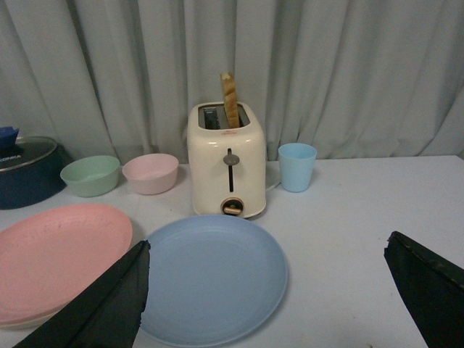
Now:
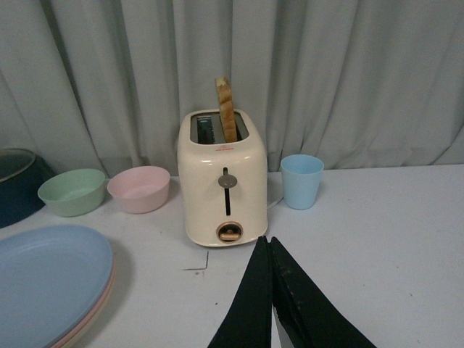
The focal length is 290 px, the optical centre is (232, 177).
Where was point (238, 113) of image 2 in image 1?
[241, 105]
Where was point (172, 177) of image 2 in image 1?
[180, 165]
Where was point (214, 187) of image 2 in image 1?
[220, 166]
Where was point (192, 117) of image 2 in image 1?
[199, 108]
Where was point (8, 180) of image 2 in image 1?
[35, 162]
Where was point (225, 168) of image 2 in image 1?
[229, 149]
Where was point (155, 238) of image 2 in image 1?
[166, 215]
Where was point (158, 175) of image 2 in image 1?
[167, 161]
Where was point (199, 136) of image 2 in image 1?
[206, 124]
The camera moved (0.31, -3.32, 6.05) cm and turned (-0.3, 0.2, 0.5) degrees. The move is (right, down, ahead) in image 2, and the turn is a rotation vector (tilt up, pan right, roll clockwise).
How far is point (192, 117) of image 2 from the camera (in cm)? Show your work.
In image 1: (199, 108)
Lens distortion: small
Corrected for the turn = (199, 108) rotated by (0.3, -0.2, -0.5) degrees = (197, 107)
Disparity in y = 107 − 117 = -10 px
Pixels from centre = 107 − 177 = -70 px
Depth = (focal length × move down − pixels from centre × move ahead) / disparity = (290 × (-3.32) − (-70) × 6.05) / (-10) = (-962.8 − (-423.5)) / (-10) = -539.3 / (-10) = 53.9 cm
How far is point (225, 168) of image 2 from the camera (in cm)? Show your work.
In image 1: (229, 149)
Lens distortion: small
Corrected for the turn = (229, 149) rotated by (0.3, -0.2, -0.5) degrees = (228, 147)
Disparity in y = 147 − 168 = -21 px
Pixels from centre = 147 − 177 = -30 px
Depth = (focal length × move down − pixels from centre × move ahead) / disparity = (290 × (-3.32) − (-30) × 6.05) / (-21) = (-962.8 − (-181.5)) / (-21) = -781.3 / (-21) = 37.2 cm
